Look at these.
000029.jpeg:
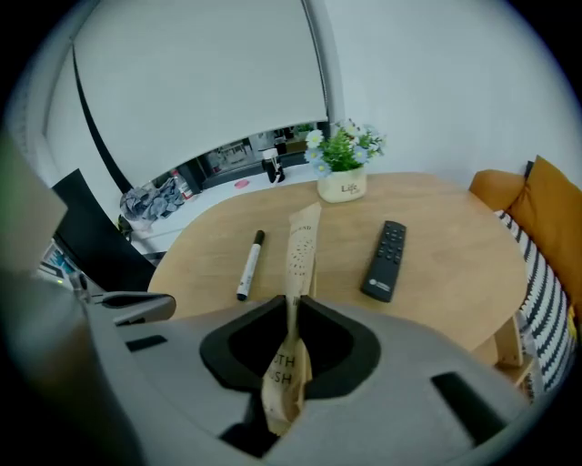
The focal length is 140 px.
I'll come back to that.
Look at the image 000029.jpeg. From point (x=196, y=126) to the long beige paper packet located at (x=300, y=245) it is 847 mm.
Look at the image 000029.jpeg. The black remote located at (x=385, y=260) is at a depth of 176 mm.
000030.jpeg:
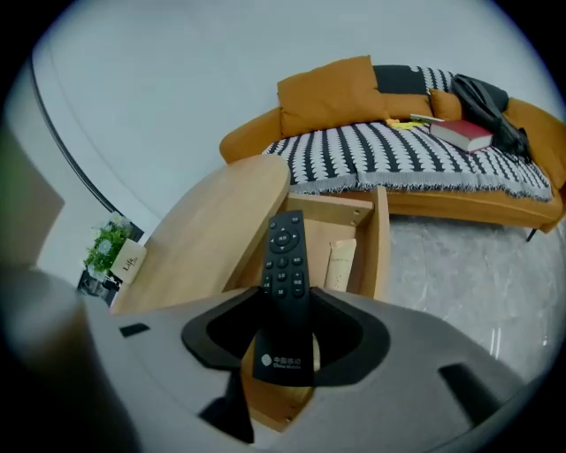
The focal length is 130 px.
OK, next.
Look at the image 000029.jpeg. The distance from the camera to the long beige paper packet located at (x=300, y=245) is 127 mm.
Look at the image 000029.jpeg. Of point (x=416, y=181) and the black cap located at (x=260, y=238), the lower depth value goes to the black cap located at (x=260, y=238).
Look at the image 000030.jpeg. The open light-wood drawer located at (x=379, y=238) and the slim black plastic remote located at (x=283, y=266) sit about 130 mm from each other.
